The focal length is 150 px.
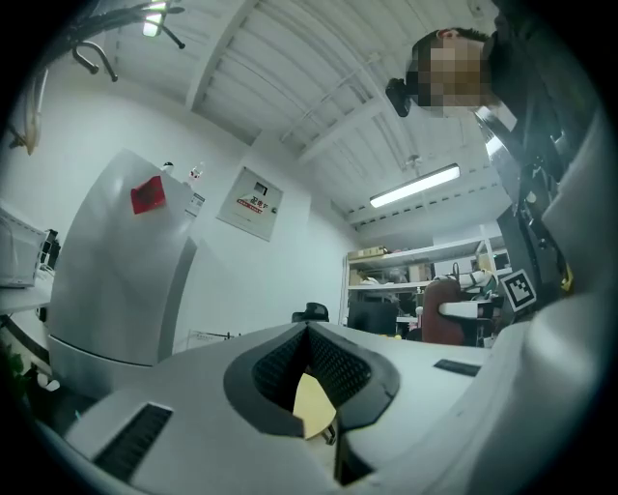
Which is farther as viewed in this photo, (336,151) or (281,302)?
(336,151)

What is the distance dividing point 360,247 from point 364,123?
7.454 feet

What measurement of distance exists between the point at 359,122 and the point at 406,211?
6.548ft

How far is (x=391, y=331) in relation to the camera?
4.353 feet

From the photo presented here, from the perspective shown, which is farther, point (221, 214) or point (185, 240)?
point (221, 214)

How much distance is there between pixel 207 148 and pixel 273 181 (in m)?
0.76

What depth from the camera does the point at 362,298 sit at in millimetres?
2515

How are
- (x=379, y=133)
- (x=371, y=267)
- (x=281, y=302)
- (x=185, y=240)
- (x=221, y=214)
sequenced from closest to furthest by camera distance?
(x=185, y=240) < (x=221, y=214) < (x=281, y=302) < (x=379, y=133) < (x=371, y=267)

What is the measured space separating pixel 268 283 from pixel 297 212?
79.8 centimetres

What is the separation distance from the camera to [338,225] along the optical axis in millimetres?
2499

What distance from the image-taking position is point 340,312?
82.49 inches

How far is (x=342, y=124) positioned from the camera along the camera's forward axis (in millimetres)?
1174

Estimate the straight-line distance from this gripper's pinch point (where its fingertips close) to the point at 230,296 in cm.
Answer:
101.4

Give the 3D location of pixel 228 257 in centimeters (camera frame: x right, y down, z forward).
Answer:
(-57.1, 5.8, 95.6)

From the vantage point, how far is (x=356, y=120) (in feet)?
3.59

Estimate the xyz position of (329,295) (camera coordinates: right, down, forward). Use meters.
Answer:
(0.292, 0.653, 2.008)

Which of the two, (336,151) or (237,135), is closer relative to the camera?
(237,135)

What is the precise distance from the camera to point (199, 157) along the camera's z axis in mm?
1026

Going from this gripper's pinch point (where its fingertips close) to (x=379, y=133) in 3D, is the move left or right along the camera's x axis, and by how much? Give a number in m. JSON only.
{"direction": "right", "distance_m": 0.804}

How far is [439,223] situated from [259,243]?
2837mm

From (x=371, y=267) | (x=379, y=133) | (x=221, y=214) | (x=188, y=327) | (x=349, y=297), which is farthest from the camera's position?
(x=371, y=267)

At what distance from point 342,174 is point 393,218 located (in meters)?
1.42

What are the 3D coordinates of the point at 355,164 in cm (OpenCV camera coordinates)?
(63.5, -115.2, 177.6)

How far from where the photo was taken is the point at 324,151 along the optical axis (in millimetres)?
1660

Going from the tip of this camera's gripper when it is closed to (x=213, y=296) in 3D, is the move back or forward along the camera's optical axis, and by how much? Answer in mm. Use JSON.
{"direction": "forward", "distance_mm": 729}

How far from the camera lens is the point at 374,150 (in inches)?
60.23

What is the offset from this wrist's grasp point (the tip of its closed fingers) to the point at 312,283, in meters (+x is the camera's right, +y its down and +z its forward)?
(0.032, 0.377, 1.684)
